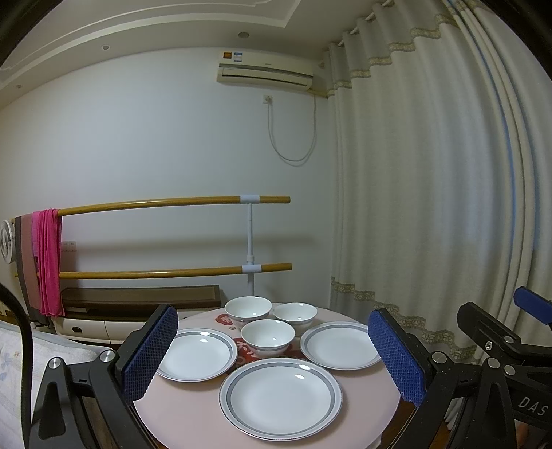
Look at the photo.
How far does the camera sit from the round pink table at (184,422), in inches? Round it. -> It's about 9 in away.
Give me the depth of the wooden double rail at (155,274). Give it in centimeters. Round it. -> Close to 121 cm.
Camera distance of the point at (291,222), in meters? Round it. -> Close to 1.76 m.
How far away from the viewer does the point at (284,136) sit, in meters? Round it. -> 1.69 m, roughly.
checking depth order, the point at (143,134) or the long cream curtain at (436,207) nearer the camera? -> The long cream curtain at (436,207), it seems.
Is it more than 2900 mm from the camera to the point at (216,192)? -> no
